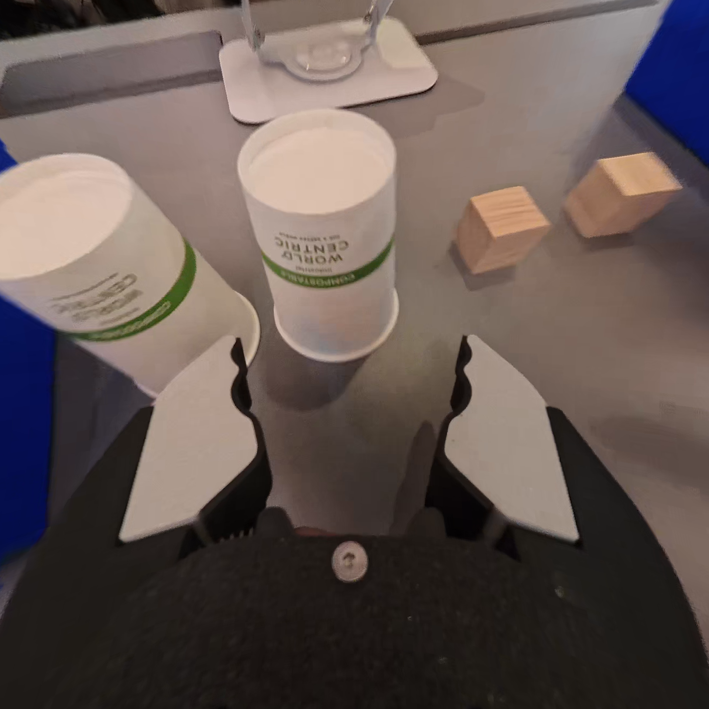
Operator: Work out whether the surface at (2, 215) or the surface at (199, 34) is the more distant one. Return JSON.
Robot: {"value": "surface at (199, 34)"}
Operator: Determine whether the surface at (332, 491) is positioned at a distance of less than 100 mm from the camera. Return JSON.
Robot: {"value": false}
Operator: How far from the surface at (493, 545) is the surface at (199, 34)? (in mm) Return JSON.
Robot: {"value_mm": 594}
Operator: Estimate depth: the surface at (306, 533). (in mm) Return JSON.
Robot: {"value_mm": 159}
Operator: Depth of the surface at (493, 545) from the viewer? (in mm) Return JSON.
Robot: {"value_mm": 62}
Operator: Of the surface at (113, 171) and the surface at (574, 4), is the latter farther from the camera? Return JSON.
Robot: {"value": true}
